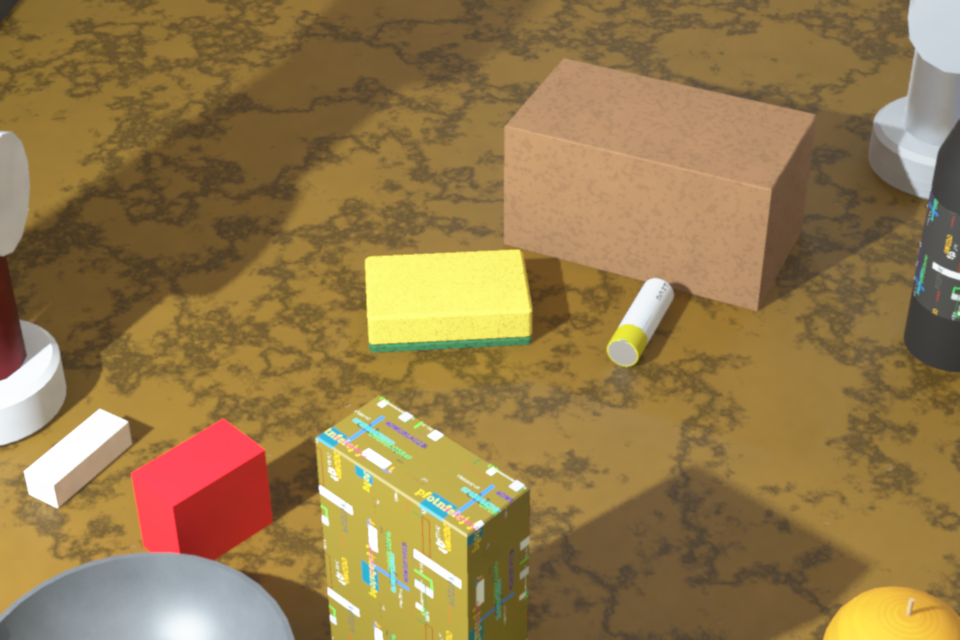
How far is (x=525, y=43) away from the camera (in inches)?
56.24

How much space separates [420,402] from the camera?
1.07m

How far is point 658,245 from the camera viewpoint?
45.12 inches

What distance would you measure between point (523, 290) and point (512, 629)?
1.108 feet

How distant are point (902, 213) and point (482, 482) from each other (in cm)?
56.4

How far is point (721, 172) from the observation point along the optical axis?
109.9 cm

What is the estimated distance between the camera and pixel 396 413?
0.81 meters

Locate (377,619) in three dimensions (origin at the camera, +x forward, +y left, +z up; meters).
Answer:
(0.841, 0.050, -0.145)

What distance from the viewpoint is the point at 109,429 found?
1024 mm

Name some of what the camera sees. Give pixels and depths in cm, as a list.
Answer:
- battery [640, 322]: 110.1 cm

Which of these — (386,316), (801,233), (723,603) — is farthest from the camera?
(801,233)

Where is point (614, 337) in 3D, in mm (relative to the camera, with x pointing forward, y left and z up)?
(1092, -84, -11)

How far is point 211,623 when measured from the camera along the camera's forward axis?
2.967 ft

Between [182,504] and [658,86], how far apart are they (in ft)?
1.51

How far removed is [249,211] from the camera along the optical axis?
48.69 inches

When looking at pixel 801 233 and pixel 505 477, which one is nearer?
pixel 505 477

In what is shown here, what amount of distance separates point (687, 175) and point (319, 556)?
0.34 meters

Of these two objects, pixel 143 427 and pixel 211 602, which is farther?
pixel 143 427
